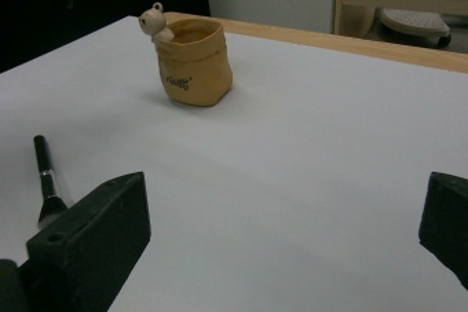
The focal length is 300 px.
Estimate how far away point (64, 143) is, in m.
0.33
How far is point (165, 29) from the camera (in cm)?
30.9
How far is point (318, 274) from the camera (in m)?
0.20
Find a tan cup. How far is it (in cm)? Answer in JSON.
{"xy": [193, 62], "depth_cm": 30.8}
